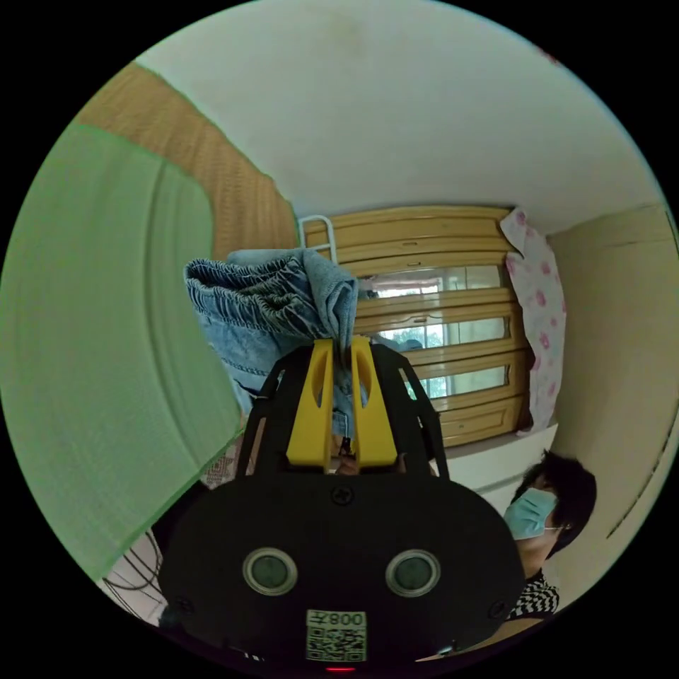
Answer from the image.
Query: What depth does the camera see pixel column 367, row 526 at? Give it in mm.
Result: 40 millimetres.
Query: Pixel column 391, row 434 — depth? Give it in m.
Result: 0.070 metres.
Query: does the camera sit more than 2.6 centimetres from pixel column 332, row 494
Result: Yes.
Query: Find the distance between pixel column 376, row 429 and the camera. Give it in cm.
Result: 7.2 centimetres.
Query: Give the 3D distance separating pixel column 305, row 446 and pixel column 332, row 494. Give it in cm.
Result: 2.2 centimetres.
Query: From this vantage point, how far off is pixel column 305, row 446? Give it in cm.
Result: 6.5 centimetres.
